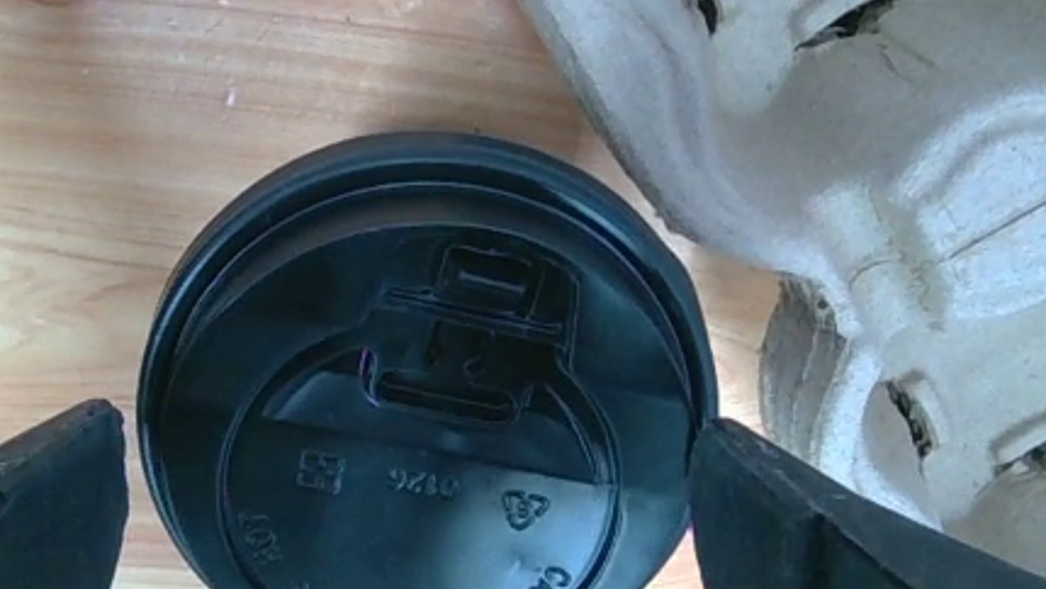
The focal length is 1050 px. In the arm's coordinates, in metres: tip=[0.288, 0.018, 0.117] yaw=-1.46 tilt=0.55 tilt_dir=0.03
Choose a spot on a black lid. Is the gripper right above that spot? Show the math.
Black lid: pixel (424, 402)
Going straight down, the gripper lands at: (405, 426)
Offset right in the image: about 0.003 m
Offset up in the image: about 0.007 m
Image right, in the arm's axes = (cos(yaw), sin(yaw)) = (cos(-1.46), sin(-1.46)) = (0.111, -0.994)
Image up, in the arm's axes = (-sin(yaw), cos(yaw)) = (0.994, 0.111)
Move = offset right * image right + offset up * image up = 0.003 * (0.111, -0.994) + 0.007 * (0.994, 0.111) = (0.007, -0.002) m
New position = tip + move = (0.288, 0.018) + (0.007, -0.002) = (0.295, 0.016) m
Length of the move = sqrt(0.007^2 + (-0.002)^2) = 0.007 m
Lined up (within 0.02 m)? 0.007 < 0.02, so yes
